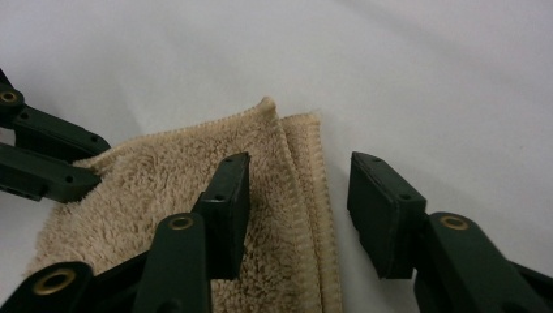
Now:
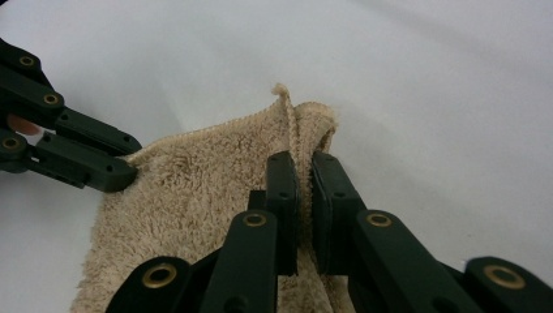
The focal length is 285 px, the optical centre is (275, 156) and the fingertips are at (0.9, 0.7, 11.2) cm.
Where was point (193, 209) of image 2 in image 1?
[153, 211]
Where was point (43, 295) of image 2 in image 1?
out of view
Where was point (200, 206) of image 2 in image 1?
[161, 209]
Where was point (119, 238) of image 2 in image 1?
[68, 243]
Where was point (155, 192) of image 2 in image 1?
[114, 193]
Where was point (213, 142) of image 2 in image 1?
[183, 144]
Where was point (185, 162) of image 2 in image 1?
[151, 161]
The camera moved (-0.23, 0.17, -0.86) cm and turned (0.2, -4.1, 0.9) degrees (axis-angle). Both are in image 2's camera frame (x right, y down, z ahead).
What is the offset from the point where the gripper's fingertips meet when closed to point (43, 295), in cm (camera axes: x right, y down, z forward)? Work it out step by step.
Same point in image 1: out of view, so can't triangulate
Depth by eye: about 14.8 cm
Right of the camera: about -12.2 cm
Down from the camera: about 7.3 cm
From the fingertips = (right, down, depth) - fingertips = (-12.2, 7.3, 14.8) - (0.9, 0.7, 11.2) = (-13.1, 6.6, 3.6) cm
Is that point where the fingertips would close? no
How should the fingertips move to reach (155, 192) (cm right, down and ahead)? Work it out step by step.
Same point in image 1: (114, 193)
Lens distortion: small
Without the rotation = (114, 193) rotated by (-0.2, 4.1, -0.9) degrees = (140, 195)
Disparity in x = 140 - 155 = -15 px
Pixels from centre = 140 - 275 = -135 px
Depth = (focal length * move right - pixels from centre * move ahead) / disparity = (285 * (-0.23) - (-135) * (-0.86)) / (-15) = (-65.55 - 116.1) / (-15) = -181.65 / (-15) = 12.1 cm
Right of the camera = (x - centre x) * depth / focal length = (155 - 275) * 12.1 / 285 = -5.1 cm
Down from the camera = (y - centre y) * depth / focal length = (192 - 156) * 12.1 / 285 = 1.5 cm
From the fingertips = (right, down, depth) - fingertips = (-5.1, 1.5, 12.1) - (0.9, 0.7, 11.2) = (-6.0, 0.8, 0.9) cm
Is that point where the fingertips would close? no
